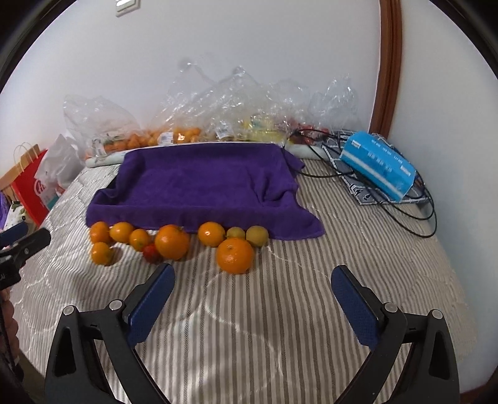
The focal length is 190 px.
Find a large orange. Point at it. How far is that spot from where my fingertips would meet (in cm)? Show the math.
Where the fingertips would meet: pixel (254, 264), depth ≈ 12.9 cm
Large orange: pixel (234, 253), depth ≈ 20.2 cm
Ahead = object depth − fingertip depth = 20.2 − 12.9 = 7.3 cm
Right of the fingertips ≈ -2.1 cm
Down from the fingertips ≈ 0.8 cm
Total distance = √(ahead² + right² + down²) = √(7.3² + (-2.1)² + 0.8²) = 7.6 cm
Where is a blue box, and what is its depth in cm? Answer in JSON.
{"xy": [369, 154], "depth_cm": 30.1}
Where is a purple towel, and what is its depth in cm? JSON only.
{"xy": [244, 185], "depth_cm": 32.8}
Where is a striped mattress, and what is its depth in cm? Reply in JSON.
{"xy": [268, 334], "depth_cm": 16.3}
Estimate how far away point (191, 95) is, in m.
0.417
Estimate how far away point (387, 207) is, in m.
0.303
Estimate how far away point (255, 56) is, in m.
0.394
